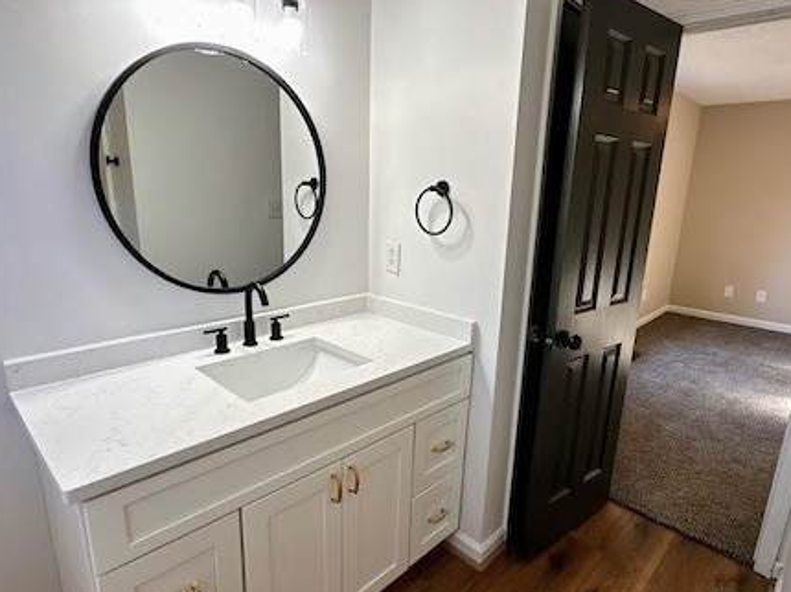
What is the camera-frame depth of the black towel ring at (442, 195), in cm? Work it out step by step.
Opposite edges: (438, 180), (438, 237)
Physical size parallel to the image plane ≈ 19.8 cm
Size in the image = 237 - 180 = 57 px
Focal length ≈ 480 px
Depth = focal length · physical size / size in the image = 480 · 19.8 / 57 = 166.7 cm
